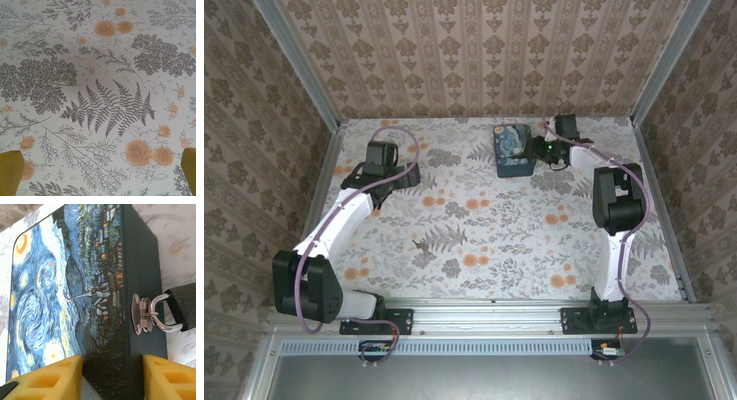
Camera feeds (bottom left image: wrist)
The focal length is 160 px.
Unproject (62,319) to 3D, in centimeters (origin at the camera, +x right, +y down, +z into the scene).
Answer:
(-2.4, 1.2, 11.0)

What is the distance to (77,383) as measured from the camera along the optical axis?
0.080 metres

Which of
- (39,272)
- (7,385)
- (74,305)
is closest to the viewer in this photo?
(7,385)

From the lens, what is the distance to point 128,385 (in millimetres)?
73

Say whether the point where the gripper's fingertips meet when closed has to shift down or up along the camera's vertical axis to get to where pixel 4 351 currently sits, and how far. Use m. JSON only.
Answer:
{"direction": "down", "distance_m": 0.061}

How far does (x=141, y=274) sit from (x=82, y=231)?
4.8cm

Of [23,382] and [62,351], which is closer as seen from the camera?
[23,382]

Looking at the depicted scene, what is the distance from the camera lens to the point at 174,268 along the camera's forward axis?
137mm

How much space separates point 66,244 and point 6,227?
385 mm

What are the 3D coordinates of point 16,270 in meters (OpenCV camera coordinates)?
(-0.078, -0.031, 0.158)

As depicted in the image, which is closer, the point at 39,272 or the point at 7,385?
the point at 7,385

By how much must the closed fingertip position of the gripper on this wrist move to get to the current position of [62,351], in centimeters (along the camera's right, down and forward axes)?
(-3.2, -0.3, 1.4)

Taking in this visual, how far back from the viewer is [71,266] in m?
0.110

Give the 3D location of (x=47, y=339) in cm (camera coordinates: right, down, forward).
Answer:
(-3.7, 2.7, 11.9)

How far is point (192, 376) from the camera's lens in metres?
0.063

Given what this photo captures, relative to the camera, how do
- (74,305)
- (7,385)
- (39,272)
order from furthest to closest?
(39,272) > (74,305) > (7,385)

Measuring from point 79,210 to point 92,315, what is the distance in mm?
74

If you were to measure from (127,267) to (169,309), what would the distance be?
7.3cm

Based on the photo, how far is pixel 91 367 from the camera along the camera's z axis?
0.089 metres

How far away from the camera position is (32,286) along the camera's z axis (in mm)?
138

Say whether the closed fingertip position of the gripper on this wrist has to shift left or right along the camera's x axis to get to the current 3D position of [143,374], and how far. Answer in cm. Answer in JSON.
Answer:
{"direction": "right", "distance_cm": 1.7}

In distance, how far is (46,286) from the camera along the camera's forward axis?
0.125 m

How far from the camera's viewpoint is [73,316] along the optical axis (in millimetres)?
103

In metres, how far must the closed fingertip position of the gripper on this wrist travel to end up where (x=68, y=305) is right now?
0.046

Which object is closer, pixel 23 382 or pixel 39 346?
pixel 23 382

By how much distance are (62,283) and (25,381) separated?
65 millimetres

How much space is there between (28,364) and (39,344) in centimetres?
2.1
